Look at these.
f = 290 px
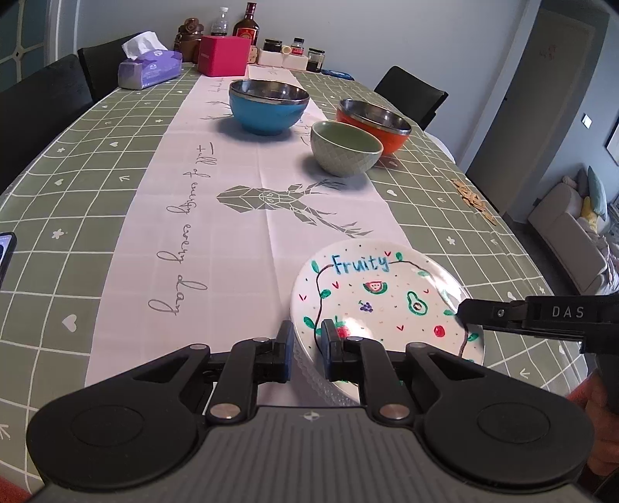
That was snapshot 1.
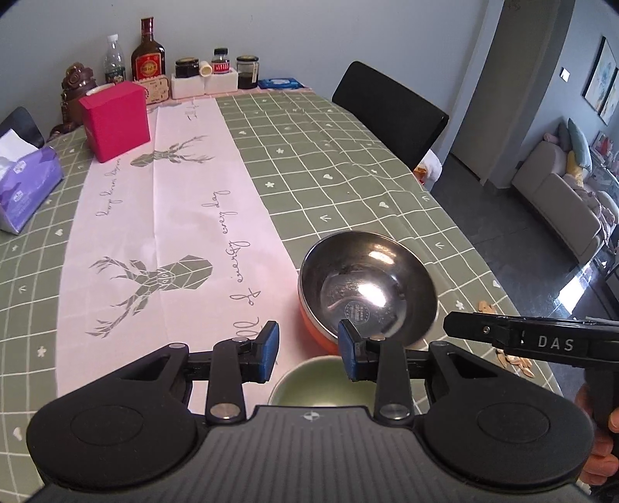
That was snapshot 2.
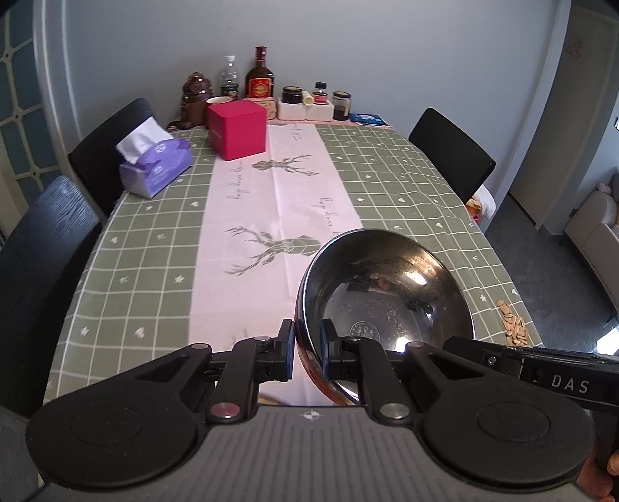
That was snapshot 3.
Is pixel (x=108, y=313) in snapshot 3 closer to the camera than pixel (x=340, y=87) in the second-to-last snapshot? Yes.
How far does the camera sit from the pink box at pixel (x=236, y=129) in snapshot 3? 62.1 centimetres.
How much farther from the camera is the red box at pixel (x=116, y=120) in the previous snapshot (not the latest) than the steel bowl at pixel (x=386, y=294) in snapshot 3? 19.1 centimetres.
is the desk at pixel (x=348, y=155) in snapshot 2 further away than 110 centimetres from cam No.
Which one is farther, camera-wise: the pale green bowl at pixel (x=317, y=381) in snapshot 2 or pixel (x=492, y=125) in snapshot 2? Pixel (x=492, y=125) in snapshot 2.
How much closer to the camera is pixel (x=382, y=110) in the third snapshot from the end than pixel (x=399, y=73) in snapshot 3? 43.7 centimetres.
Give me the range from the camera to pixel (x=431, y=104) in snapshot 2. 48.2 centimetres.
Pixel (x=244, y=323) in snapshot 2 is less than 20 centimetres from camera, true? No.
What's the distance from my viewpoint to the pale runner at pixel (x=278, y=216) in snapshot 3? 53.2 centimetres.
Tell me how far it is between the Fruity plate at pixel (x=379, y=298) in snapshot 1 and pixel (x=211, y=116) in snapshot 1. 43.1 centimetres.
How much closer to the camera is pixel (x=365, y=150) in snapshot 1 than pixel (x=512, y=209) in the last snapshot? 174.8 centimetres.
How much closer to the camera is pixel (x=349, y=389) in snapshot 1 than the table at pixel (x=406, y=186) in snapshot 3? 51.8 centimetres.
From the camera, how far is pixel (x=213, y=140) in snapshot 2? 49.7 centimetres.
